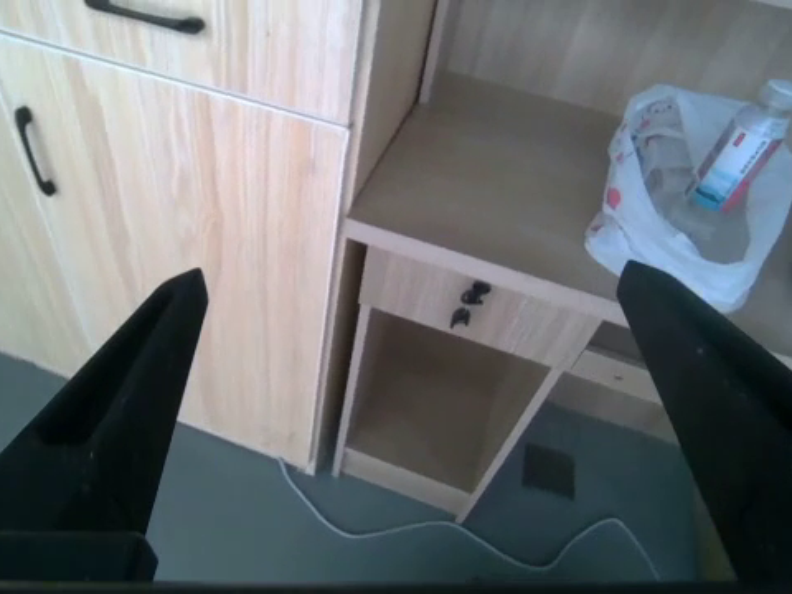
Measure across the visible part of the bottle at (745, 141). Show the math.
Real size ≈ 5.2 cm
Edge pixels: (726, 129), (768, 157)
Size in the image = sqrt((768 - 726)^2 + (157 - 129)^2) = 50 px
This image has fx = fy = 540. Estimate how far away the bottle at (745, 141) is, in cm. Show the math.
Depth = focal length * real size / size in the image = 540 * 5.2 / 50 = 56.2 cm
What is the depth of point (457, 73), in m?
0.84
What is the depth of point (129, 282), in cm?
78.2
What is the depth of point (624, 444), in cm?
115.2
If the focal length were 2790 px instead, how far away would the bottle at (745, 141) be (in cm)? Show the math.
Depth = focal length * real size / size in the image = 2790 * 5.2 / 50 = 290.2 cm
